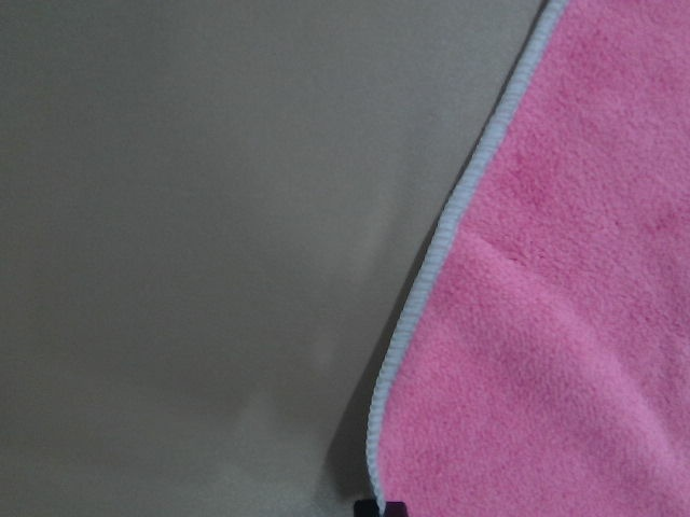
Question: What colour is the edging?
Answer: Pale bluish white

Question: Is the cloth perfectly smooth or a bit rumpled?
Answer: The cloth is a bit rumpled, with soft creases in it.

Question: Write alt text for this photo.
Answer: A close-up of a soft pink cloth with pale stitched edging lying on a plain grey surface.

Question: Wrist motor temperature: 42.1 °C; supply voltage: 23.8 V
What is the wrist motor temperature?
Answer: The wrist motor temperature is 42.1 °C.

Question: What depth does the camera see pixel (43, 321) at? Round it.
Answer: 15 cm.

